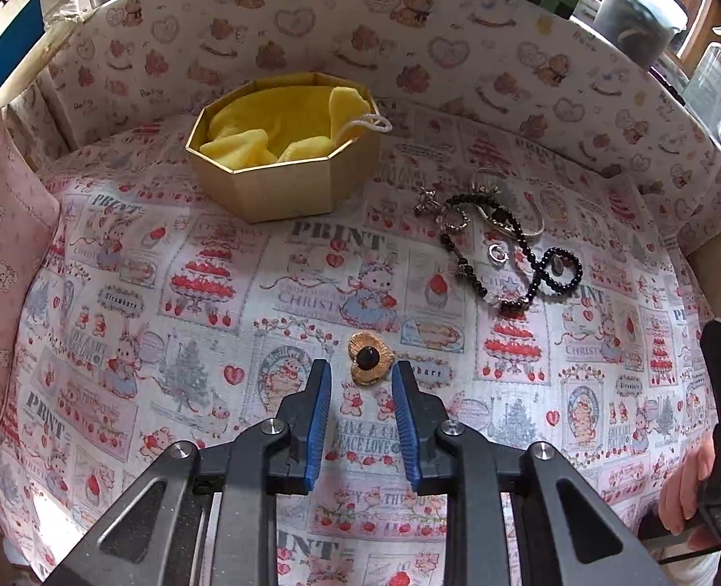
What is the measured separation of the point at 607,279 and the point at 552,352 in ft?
0.33

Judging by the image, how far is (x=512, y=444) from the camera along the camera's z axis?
0.444 feet

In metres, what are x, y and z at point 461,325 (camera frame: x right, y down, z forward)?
(0.056, 0.018, 0.161)

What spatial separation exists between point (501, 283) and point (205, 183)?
19.8 centimetres

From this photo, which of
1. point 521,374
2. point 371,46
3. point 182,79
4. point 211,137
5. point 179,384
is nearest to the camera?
point 179,384

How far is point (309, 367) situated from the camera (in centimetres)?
13.9

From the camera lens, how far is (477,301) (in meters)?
0.17

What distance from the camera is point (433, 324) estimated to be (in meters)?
0.16

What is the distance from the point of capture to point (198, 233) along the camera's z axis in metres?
0.17

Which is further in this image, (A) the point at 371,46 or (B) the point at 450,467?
(A) the point at 371,46

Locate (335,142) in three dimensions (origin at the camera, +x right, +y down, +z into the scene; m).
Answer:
(-0.013, -0.082, 0.153)

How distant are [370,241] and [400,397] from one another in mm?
98

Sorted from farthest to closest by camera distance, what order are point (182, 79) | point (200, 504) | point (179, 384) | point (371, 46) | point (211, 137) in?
point (182, 79) > point (371, 46) > point (211, 137) > point (179, 384) > point (200, 504)

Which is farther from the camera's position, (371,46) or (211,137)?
(371,46)

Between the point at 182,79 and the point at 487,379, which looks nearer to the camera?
the point at 487,379

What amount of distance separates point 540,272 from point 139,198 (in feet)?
0.95

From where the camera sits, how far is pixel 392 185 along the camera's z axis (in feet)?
0.64

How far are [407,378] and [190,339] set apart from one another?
110mm

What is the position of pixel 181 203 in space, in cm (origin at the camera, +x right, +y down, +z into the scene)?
(-12.4, -6.2, 17.9)

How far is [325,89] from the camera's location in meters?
0.19

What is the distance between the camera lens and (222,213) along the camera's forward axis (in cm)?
17.6

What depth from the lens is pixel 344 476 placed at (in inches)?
4.76

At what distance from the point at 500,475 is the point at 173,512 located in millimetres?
79
